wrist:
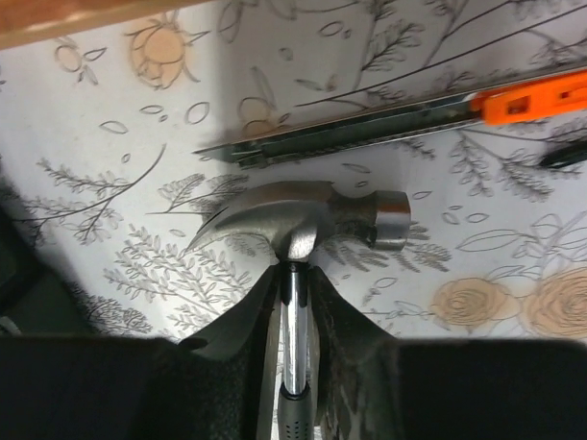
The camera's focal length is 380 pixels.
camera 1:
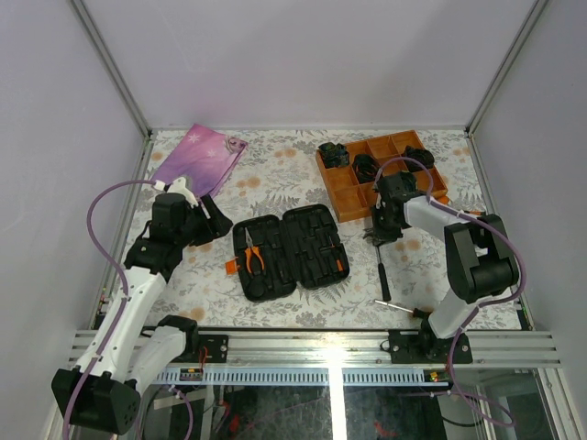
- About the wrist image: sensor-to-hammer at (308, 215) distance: 12.4 cm
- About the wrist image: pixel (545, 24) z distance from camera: 9.7 cm
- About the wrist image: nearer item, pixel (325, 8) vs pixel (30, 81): Pixel (325, 8)
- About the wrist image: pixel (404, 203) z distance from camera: 11.8 cm
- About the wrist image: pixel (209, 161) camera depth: 13.0 cm
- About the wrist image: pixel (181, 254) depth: 15.4 cm
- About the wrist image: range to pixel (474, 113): 10.8 cm
